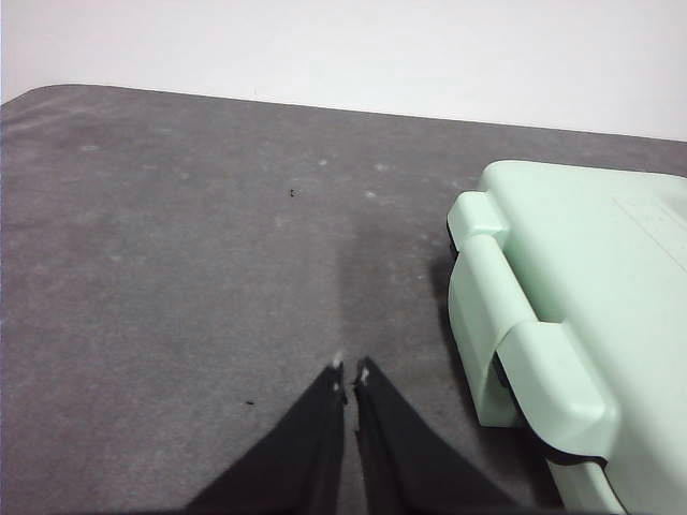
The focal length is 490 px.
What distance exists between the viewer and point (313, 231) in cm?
40.1

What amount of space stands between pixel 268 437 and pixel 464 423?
0.640 feet

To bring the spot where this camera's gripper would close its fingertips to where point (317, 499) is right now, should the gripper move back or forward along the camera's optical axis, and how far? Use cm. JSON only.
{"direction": "back", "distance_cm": 4.0}

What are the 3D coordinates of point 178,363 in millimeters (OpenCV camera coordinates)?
(-95, 58, 268)

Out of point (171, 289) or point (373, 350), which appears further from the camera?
point (171, 289)

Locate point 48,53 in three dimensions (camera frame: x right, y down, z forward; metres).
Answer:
(-0.387, -0.263, 0.625)

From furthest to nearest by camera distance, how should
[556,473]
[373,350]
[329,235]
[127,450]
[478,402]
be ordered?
[329,235]
[373,350]
[478,402]
[127,450]
[556,473]

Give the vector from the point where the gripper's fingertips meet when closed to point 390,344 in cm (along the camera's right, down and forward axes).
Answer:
(2.3, 2.4, 17.6)

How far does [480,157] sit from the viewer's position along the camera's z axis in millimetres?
587

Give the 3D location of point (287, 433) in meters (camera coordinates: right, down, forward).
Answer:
(-0.011, 0.031, 0.085)

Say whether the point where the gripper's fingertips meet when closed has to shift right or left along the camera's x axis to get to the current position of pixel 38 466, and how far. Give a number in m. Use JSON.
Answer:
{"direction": "left", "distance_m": 0.137}

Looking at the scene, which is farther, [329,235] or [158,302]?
[329,235]

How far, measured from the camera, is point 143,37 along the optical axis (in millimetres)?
620

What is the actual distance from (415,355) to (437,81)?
0.495 m

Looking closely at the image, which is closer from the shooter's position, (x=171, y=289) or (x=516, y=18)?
(x=171, y=289)

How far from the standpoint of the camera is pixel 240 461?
0.254 feet

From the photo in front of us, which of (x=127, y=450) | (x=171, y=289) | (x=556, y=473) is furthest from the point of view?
(x=171, y=289)

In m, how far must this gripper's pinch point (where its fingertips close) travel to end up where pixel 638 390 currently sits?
0.111

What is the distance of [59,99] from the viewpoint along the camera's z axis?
0.600m

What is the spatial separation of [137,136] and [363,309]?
0.351 m

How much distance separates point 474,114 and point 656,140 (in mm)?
274

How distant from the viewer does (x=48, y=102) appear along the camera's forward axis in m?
0.588

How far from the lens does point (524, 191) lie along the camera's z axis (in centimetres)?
29.7

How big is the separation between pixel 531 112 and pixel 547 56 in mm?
77

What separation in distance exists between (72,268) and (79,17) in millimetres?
438

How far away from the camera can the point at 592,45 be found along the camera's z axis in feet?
2.160

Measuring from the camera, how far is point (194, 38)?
62.4 centimetres
